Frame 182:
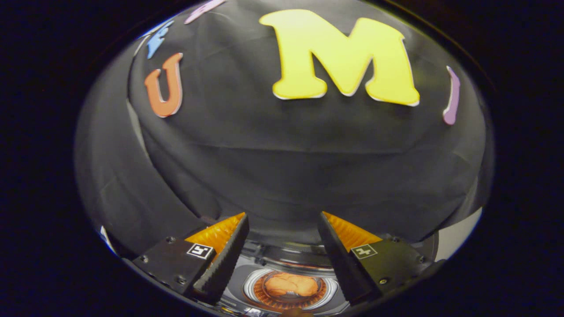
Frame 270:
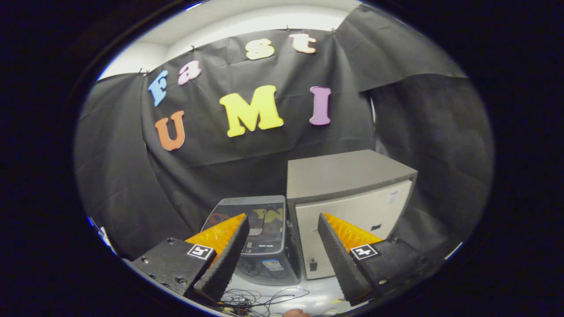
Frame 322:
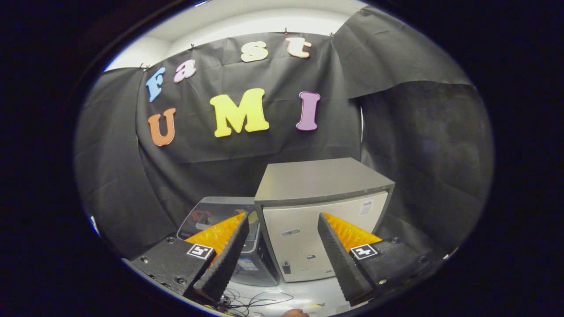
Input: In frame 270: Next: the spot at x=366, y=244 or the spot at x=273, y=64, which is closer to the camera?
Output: The spot at x=366, y=244 sits closer.
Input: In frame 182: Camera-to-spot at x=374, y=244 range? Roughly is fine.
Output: 3 inches.
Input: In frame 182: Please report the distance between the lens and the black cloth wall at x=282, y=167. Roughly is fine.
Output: Depth: 17 inches.
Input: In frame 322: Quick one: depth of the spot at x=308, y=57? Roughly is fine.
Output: It's roughly 16 inches from the lens.
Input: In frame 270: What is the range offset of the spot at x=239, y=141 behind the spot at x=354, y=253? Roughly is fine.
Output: Close to 14 inches.
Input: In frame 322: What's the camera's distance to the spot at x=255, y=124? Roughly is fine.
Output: Looks like 18 inches.
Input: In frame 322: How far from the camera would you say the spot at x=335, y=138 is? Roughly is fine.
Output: That's 20 inches.
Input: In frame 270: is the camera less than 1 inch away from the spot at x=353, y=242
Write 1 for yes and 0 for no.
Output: 0
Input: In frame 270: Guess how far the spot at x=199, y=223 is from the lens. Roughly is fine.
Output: The depth is 21 inches.
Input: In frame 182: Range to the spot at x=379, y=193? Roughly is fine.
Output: I'd say 16 inches.
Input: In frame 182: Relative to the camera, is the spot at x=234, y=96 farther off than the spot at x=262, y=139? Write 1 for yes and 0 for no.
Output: 0
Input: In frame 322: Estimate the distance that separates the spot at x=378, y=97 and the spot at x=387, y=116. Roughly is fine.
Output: About 4 inches, straight-line.
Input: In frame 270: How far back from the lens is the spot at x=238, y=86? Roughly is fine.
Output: Looks like 15 inches.
